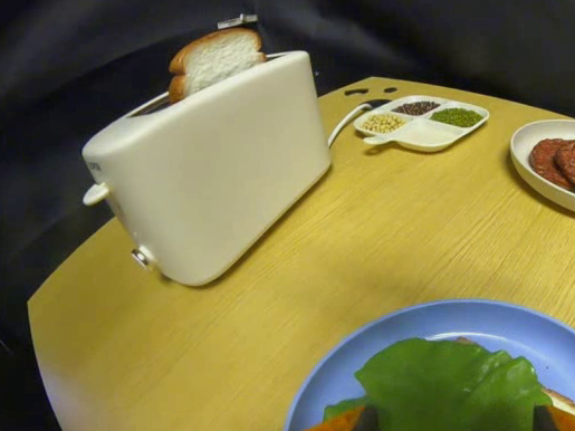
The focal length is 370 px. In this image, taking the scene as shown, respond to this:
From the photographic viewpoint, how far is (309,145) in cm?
36.1

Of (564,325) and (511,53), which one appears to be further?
(511,53)

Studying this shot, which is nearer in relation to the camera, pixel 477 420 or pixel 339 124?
pixel 477 420

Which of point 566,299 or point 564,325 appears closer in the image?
point 564,325

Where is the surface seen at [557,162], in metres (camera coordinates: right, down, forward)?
(0.262, -0.074, 0.295)

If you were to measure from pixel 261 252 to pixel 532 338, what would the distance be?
0.769 ft

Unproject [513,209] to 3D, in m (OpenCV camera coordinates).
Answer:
(0.198, -0.011, 0.282)

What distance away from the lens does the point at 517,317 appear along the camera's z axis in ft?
0.551

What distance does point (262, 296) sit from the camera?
0.933 feet

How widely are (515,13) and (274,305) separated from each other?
59.5 centimetres

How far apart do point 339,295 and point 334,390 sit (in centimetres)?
9.4

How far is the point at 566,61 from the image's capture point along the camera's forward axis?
0.411 m

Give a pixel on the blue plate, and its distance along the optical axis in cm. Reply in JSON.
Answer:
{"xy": [520, 332], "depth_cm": 16.7}

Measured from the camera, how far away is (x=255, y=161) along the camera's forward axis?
315 millimetres

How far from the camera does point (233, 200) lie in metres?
0.309

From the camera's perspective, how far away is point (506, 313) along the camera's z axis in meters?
0.172

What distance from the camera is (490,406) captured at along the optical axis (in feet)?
0.371

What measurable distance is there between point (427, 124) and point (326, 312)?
1.042 ft
